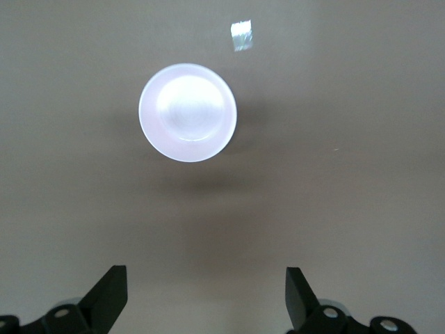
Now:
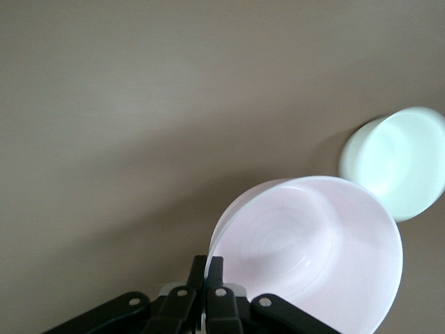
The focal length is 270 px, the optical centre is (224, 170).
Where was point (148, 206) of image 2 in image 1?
[347, 83]
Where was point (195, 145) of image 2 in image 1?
[402, 48]
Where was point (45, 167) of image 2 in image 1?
[298, 24]
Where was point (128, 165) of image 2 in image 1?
[350, 46]
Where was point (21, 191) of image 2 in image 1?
[274, 37]
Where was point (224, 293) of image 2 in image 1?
on the gripper
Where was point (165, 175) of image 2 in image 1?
[370, 63]
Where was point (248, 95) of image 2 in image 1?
out of view
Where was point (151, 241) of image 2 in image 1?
[334, 111]
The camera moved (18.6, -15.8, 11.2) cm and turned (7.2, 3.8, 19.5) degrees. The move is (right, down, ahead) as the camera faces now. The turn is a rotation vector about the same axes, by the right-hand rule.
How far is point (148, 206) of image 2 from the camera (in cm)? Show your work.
Match in image 1: (347, 83)
Lens distortion: small
Corrected for the turn = (347, 83) rotated by (-7.2, -3.8, -19.5) degrees = (294, 90)
Shift in x = 294 - 148 = 146 px
Pixels from centre = 294 - 224 = 70 px
Depth = (focal length * move right - pixels from centre * move ahead) / shift = (270 * 18.6 - 70 * 11.2) / 146 = (5022 - 784) / 146 = 4238 / 146 = 29.0 cm
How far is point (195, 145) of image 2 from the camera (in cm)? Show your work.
Match in image 1: (402, 48)
Lens distortion: small
Corrected for the turn = (402, 48) rotated by (-7.2, -3.8, -19.5) degrees = (328, 46)
Shift in x = 328 - 195 = 133 px
Pixels from centre = 328 - 224 = 104 px
Depth = (focal length * move right - pixels from centre * move ahead) / shift = (270 * 18.6 - 104 * 11.2) / 133 = (5022 - 1164.8) / 133 = 3857.2 / 133 = 29.0 cm
